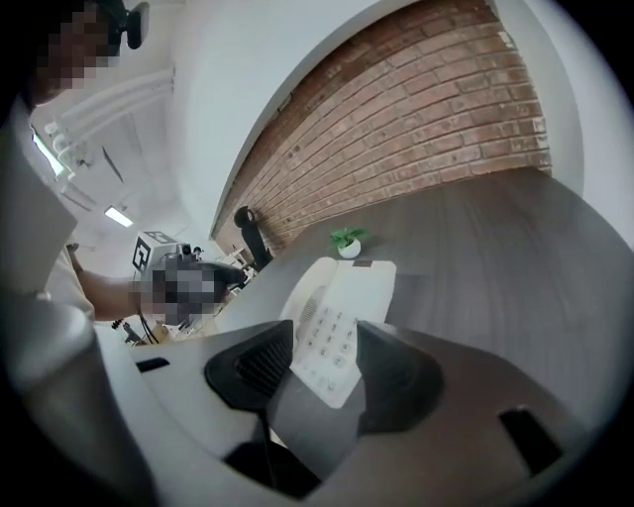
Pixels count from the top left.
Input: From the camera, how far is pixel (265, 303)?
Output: 46.4cm, roughly.
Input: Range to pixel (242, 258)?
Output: Approximately 252.1cm.
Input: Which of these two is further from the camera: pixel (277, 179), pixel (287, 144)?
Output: The more distant is pixel (277, 179).
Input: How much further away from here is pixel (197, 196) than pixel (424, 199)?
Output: Just about 142.6cm.
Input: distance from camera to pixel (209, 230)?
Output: 275.4cm from the camera.
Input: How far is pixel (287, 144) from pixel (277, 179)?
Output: Around 28.1cm, point to point.
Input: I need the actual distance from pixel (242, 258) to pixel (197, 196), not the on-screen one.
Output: About 130.7cm, straight-line.
